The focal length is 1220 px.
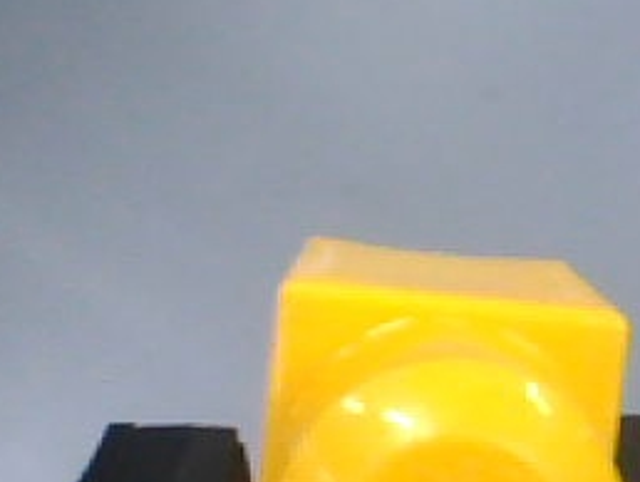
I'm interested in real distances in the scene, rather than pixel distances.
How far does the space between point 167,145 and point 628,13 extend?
1.797 ft

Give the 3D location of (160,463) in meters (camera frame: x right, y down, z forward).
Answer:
(-0.014, 0.020, 0.114)

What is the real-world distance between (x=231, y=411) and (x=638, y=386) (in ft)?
1.296

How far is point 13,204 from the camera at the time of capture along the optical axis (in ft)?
4.094

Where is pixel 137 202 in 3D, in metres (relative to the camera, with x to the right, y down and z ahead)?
(-0.183, -0.039, 1.256)

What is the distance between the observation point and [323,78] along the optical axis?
4.367 ft

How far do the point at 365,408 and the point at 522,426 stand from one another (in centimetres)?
1.2

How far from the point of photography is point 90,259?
122.6 cm

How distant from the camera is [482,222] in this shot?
4.144 ft

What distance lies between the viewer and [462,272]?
12.3cm

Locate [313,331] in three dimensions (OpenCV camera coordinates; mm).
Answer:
(-1, 8, 110)

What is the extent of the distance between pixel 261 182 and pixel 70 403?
0.290 m

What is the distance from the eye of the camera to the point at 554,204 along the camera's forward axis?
4.184 ft

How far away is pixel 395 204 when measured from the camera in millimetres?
1268

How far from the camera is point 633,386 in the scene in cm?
119.5

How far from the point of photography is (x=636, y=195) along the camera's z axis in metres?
1.284
